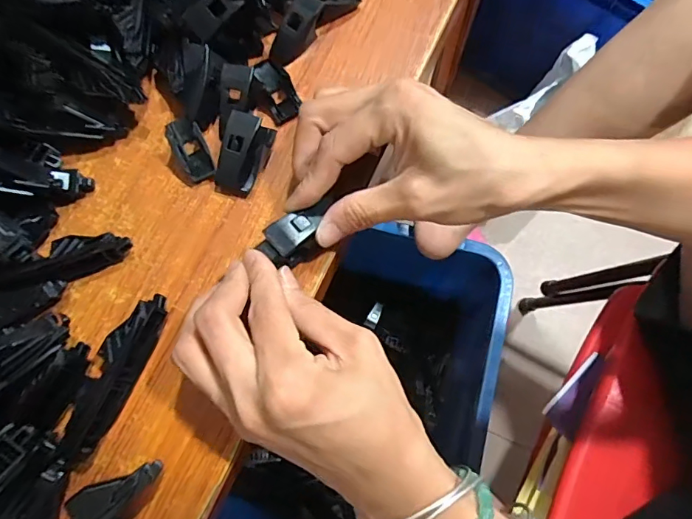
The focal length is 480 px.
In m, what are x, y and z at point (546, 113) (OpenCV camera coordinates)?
(0.181, -0.132, 0.430)

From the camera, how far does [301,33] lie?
11.46 inches

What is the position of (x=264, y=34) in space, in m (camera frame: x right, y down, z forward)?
(-0.050, -0.138, 0.292)

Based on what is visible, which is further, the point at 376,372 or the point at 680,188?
the point at 680,188

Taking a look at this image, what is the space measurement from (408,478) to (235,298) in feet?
0.345

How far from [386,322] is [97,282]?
508 millimetres

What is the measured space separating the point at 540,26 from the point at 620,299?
1.568ft

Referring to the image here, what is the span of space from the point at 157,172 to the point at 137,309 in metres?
0.083

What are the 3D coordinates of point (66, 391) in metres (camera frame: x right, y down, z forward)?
(-0.135, 0.064, 0.230)

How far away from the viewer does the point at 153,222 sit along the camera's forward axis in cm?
26.3

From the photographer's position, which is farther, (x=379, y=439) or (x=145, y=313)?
(x=145, y=313)

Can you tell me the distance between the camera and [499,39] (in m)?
0.811

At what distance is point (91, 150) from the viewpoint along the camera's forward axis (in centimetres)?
27.7

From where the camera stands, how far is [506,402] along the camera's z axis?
795 mm

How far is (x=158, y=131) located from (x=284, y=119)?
7.4 cm

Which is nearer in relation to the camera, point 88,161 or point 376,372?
point 376,372

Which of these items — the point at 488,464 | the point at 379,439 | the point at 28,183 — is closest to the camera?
the point at 379,439

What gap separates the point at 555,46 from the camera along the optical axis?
2.578 feet

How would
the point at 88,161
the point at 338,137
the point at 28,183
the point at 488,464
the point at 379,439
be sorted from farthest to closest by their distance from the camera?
the point at 488,464 > the point at 88,161 > the point at 28,183 > the point at 338,137 > the point at 379,439

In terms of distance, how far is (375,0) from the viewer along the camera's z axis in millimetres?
300

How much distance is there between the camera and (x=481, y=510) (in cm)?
20.7

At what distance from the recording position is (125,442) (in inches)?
9.09

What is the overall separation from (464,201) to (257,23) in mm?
176
